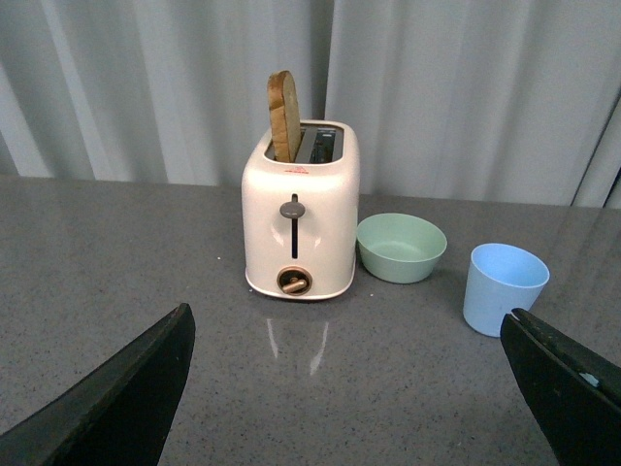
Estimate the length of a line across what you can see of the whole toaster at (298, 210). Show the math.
Actual span ≈ 12.2 cm
Endpoints: (243, 210), (357, 210)
Span in the image = 357 − 243 = 114 px
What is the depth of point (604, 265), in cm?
54.5
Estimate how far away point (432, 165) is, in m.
0.695
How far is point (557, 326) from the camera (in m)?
0.438
